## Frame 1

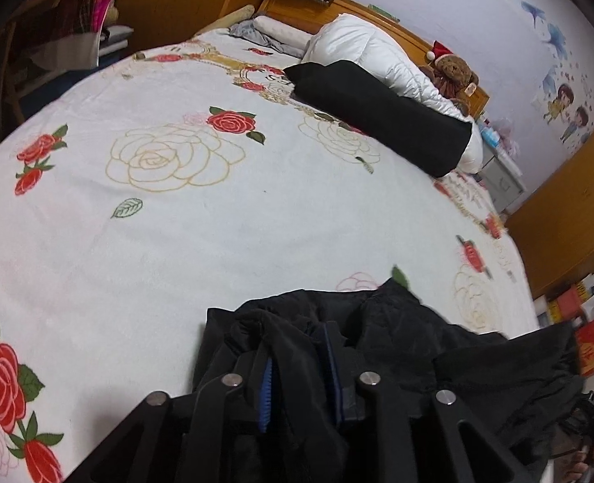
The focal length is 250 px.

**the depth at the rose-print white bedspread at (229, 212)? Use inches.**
11.0 inches

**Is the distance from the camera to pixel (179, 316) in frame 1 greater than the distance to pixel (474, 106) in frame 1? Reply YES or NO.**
NO

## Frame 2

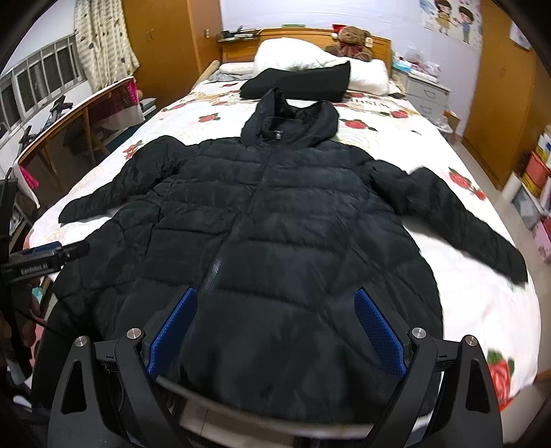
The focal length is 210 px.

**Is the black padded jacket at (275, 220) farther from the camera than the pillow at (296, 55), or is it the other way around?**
the pillow

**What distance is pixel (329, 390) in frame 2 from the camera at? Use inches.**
4.8 inches

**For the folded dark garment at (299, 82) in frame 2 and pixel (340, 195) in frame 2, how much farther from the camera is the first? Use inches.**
19.3 inches

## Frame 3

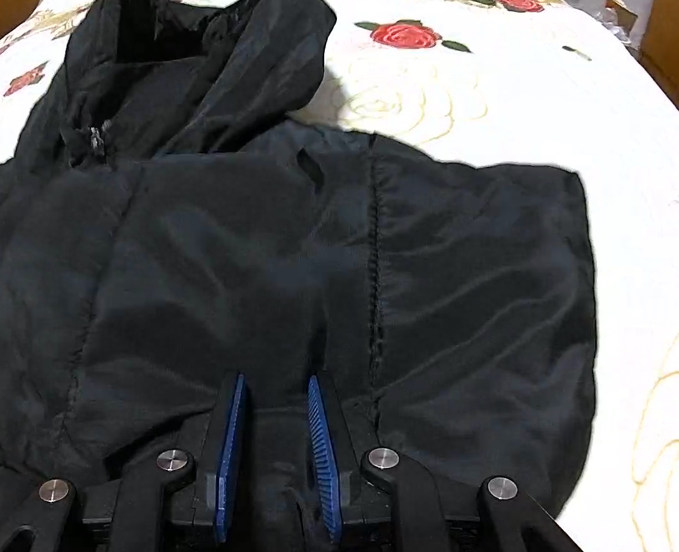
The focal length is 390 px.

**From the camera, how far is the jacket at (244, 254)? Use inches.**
5.9 inches

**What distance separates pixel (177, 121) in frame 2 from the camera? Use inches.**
32.1 inches

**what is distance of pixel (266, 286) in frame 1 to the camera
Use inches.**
9.6 inches

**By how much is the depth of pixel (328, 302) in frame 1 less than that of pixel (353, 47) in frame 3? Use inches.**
6.4 inches

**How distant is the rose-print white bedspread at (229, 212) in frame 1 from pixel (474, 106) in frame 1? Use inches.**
67.1 inches

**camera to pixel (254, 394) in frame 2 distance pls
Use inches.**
4.9 inches

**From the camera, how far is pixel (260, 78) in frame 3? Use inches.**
8.2 inches

